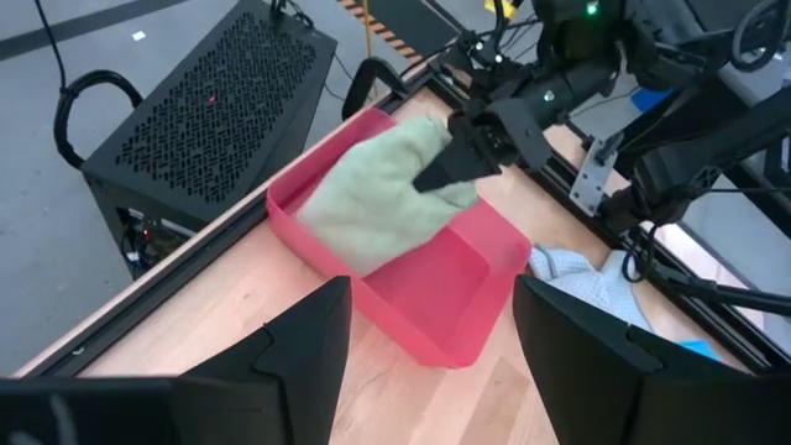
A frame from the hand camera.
the towel at (366,211) depth along approach from the jaw tips ... 265mm
the towel at (366,211) left or right of hand ... left
